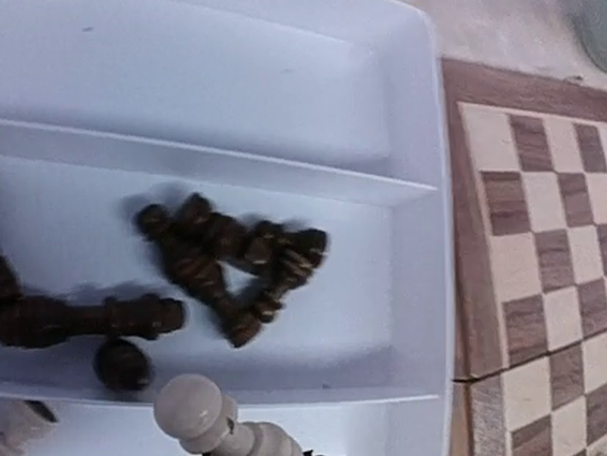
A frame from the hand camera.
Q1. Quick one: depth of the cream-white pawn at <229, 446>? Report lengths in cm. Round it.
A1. It's 8 centimeters away.

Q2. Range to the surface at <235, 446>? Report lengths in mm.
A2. The surface at <235, 446> sits about 83 millimeters away.

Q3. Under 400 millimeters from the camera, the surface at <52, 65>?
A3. Yes

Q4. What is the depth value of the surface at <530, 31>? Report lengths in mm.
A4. Looks like 313 millimeters.

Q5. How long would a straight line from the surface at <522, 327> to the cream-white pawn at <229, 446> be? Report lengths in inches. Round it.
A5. I'd say 7 inches.

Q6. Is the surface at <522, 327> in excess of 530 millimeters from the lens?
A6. No

